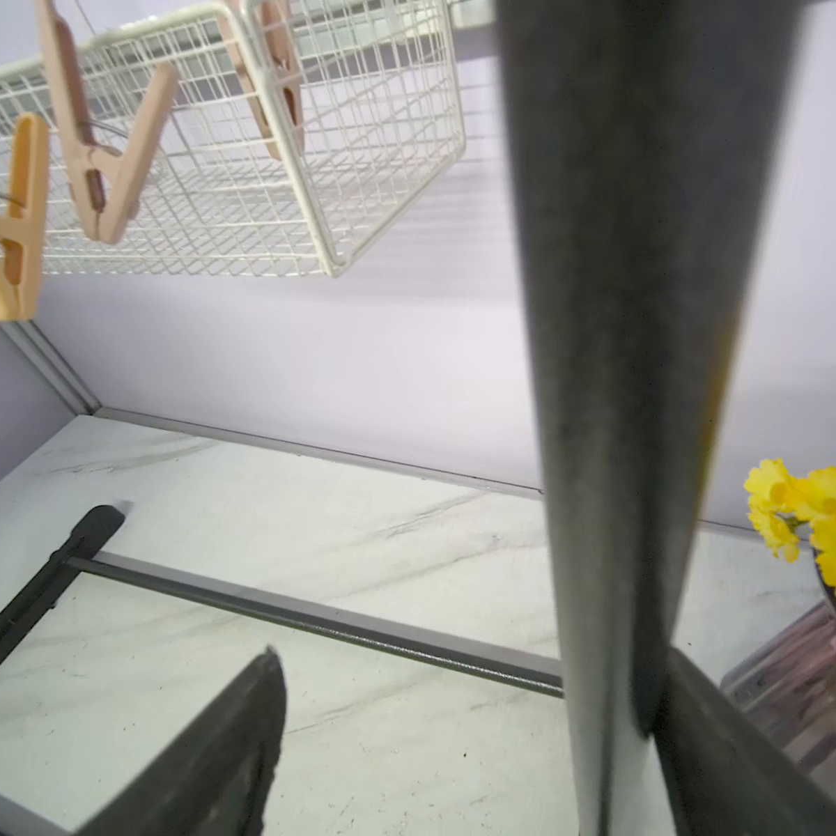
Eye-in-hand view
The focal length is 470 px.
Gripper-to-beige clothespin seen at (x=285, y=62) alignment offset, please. Move 5.9 cm left and 11.4 cm up to align with the beige clothespin seen at (x=285, y=62).
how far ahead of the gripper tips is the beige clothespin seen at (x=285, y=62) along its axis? Estimated 12.0 cm.
